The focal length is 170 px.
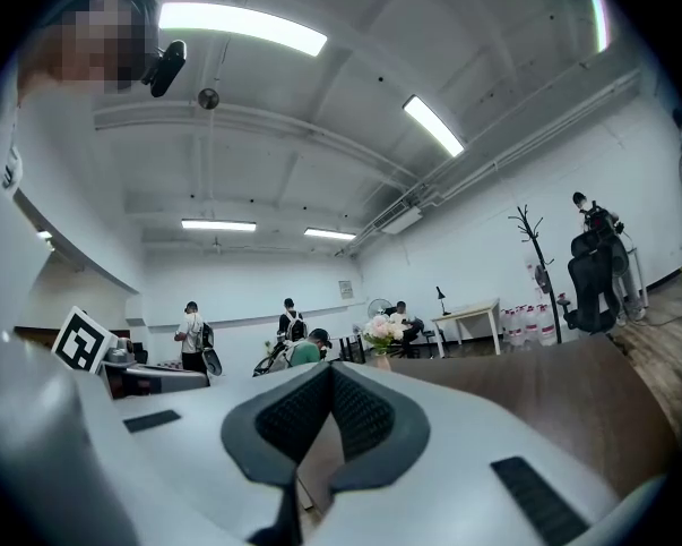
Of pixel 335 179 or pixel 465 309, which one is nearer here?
pixel 465 309

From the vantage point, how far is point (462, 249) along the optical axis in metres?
2.82

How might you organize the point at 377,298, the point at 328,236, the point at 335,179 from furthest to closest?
1. the point at 377,298
2. the point at 328,236
3. the point at 335,179

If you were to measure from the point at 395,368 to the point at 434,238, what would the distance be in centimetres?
319.9

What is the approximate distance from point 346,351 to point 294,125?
171.14 inches

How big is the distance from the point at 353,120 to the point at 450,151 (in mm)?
1352

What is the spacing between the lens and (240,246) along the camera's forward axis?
3321 millimetres

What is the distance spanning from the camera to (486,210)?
2.40 meters

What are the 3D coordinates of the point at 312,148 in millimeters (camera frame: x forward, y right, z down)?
(2034, -375, -1699)

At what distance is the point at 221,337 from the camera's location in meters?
2.86

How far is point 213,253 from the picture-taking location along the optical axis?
124.81 inches

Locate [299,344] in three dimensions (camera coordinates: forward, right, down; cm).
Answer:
(143.6, -37.2, 64.4)

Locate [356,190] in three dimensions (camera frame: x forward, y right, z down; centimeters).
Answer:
(317.6, 31.7, -161.1)

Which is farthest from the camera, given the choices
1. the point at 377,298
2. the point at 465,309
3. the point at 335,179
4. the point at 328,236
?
the point at 377,298

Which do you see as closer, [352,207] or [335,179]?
[335,179]

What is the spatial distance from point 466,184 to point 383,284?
2.93 meters

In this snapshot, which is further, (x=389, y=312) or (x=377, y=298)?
(x=377, y=298)

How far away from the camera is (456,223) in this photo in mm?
2897

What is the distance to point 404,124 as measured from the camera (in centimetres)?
200.2

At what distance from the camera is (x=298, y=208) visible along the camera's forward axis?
328.6 cm

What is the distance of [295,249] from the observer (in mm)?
4032

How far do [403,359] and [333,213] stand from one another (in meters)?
3.33

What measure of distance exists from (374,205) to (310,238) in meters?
1.74
